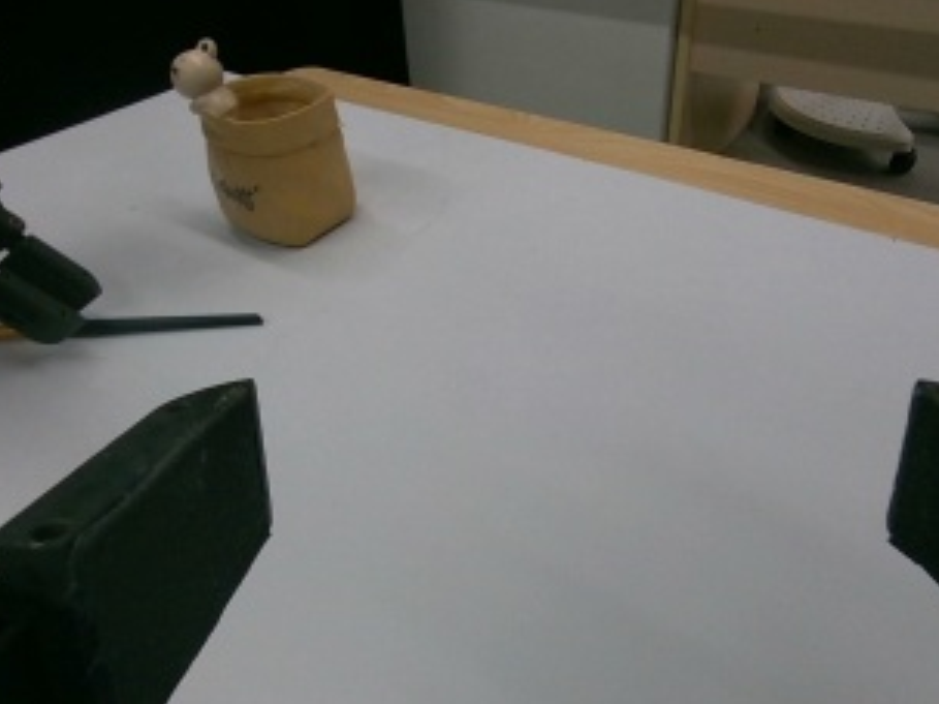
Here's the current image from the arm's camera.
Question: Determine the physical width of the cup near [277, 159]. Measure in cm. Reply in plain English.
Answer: The estimated width of the cup near [277, 159] is 7.3 centimeters.

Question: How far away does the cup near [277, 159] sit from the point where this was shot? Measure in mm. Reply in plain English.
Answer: Looking through the camera, the cup near [277, 159] is about 357 millimeters away.

